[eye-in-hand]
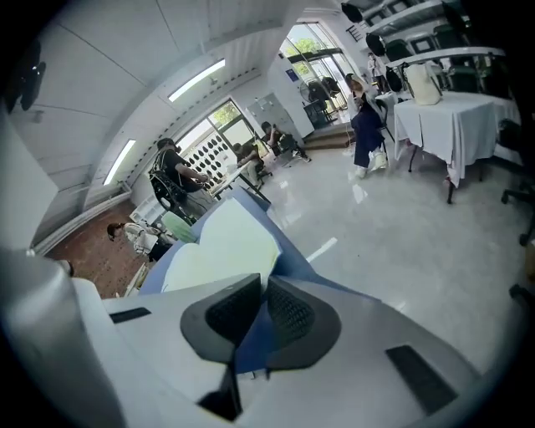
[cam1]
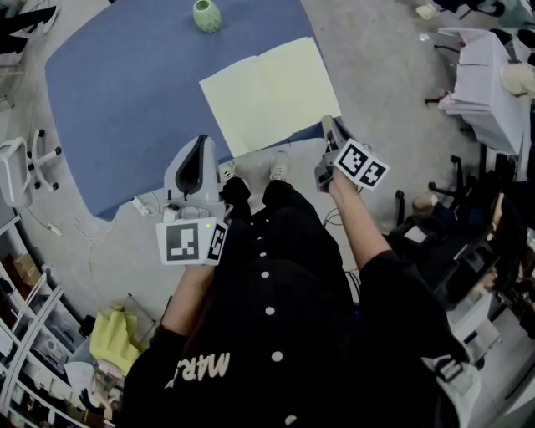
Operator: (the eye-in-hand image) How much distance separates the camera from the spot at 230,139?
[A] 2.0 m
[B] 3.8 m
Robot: [B]
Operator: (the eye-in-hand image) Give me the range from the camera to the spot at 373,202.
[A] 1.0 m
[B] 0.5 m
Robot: [A]
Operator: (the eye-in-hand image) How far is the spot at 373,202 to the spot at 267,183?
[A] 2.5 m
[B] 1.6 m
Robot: [A]
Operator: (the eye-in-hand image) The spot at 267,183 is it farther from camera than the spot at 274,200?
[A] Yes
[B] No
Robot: [A]
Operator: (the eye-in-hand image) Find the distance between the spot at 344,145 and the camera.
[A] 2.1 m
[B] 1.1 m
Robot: [A]
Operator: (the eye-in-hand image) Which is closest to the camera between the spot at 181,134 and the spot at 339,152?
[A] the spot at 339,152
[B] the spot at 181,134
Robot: [A]
